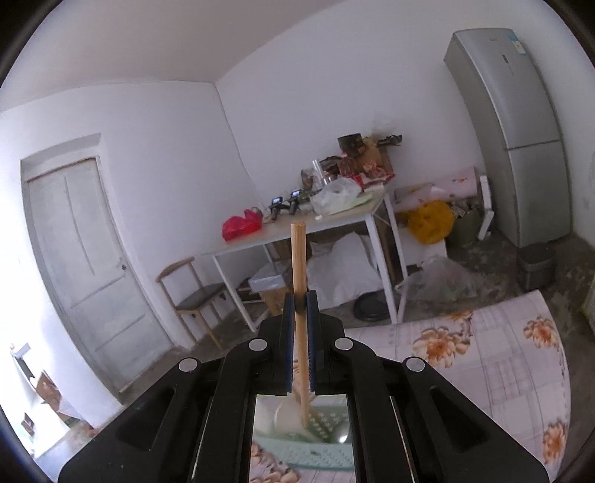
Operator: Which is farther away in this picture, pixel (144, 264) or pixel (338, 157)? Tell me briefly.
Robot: pixel (338, 157)
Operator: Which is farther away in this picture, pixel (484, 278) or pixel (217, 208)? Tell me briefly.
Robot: pixel (217, 208)
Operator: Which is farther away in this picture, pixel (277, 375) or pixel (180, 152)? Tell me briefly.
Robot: pixel (180, 152)
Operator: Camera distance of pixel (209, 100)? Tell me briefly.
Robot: About 2.34m from the camera.
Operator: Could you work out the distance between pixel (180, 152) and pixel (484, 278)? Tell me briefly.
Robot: I'd say 2.85m.
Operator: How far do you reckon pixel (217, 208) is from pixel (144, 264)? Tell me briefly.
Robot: About 0.99m, straight-line.
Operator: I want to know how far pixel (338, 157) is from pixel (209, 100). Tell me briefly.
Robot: Estimated: 1.90m.
